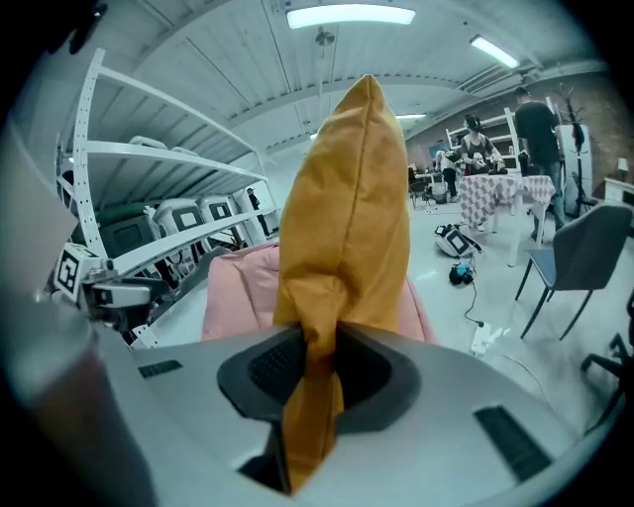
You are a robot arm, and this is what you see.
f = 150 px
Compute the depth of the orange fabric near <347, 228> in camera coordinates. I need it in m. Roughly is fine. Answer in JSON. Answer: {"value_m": 0.10}
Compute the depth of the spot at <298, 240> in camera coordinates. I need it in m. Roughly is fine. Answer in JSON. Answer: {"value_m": 0.10}
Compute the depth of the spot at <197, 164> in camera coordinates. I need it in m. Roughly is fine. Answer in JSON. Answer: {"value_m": 0.67}
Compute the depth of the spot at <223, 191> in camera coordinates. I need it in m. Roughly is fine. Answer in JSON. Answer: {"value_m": 1.57}
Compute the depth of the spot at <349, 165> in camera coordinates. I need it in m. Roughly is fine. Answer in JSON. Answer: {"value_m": 0.10}
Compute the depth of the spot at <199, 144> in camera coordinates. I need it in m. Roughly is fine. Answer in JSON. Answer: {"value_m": 0.99}
